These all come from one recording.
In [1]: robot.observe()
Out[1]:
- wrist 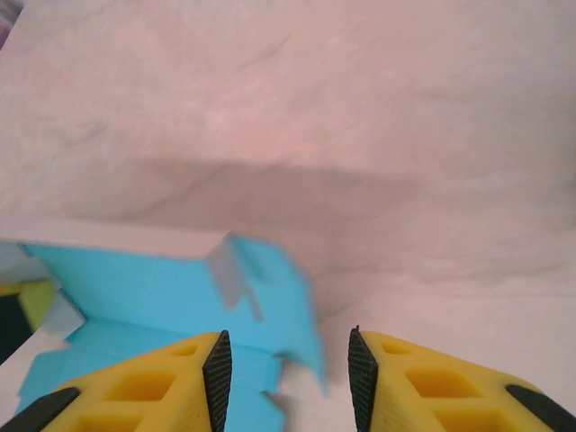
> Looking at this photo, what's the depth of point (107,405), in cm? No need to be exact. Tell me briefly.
About 6 cm.
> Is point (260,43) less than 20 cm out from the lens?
No
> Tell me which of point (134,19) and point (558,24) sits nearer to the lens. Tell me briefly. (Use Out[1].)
Should be point (558,24).
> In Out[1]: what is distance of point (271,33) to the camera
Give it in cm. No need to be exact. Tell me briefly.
Somewhere near 38 cm.
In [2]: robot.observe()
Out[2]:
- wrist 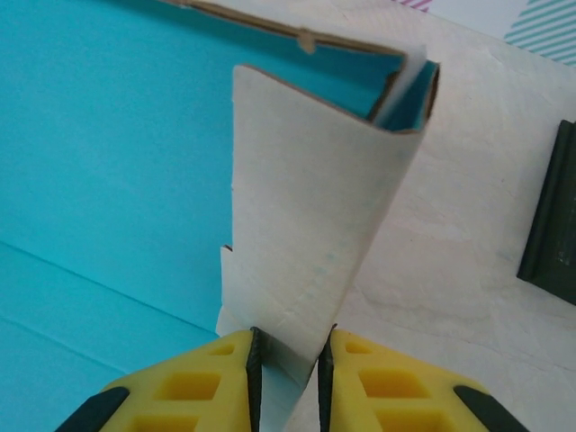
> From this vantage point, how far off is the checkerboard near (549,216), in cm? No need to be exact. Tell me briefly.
28 cm or so.
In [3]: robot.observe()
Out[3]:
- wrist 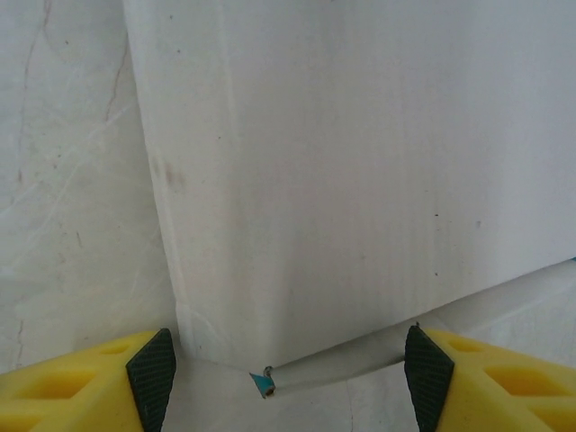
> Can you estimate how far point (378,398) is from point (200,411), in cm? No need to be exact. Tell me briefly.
Straight line: 7 cm.
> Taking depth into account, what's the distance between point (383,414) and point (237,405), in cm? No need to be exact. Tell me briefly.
Close to 6 cm.
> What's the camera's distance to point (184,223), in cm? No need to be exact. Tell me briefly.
9 cm, roughly.
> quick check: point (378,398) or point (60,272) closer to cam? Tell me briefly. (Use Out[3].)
Point (60,272) is nearer the lens.
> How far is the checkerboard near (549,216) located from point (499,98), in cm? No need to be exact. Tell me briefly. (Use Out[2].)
Roughly 14 cm in a straight line.
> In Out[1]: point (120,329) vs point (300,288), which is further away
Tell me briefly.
Point (120,329) is the more distant one.
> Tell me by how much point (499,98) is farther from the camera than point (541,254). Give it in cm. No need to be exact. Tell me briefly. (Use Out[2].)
I'd say 9 cm.
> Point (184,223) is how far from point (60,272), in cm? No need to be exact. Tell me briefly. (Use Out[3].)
Roughly 3 cm.
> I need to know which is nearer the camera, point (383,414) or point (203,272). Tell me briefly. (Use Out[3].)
Point (203,272) is closer to the camera.
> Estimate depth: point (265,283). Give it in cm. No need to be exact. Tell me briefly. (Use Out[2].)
8 cm from the camera.
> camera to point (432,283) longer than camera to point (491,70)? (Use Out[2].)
No
